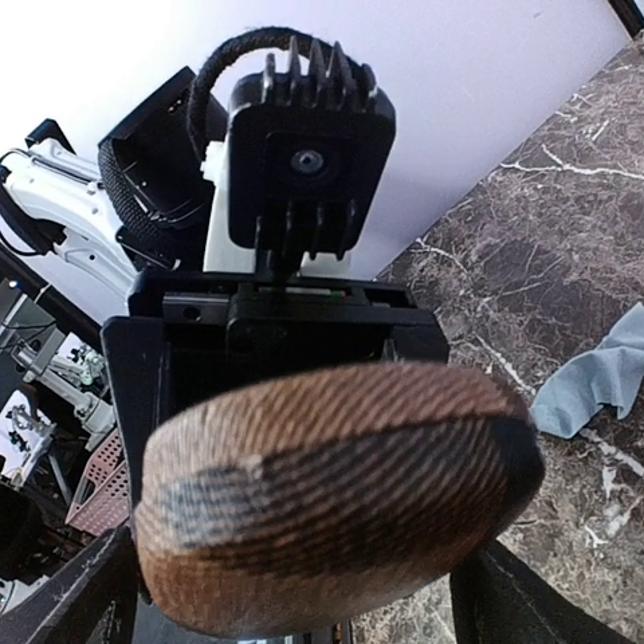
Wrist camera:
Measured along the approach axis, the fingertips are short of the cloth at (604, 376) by 14 cm.
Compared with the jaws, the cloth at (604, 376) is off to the right.
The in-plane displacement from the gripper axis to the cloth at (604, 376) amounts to 19 cm right and 4 cm down.
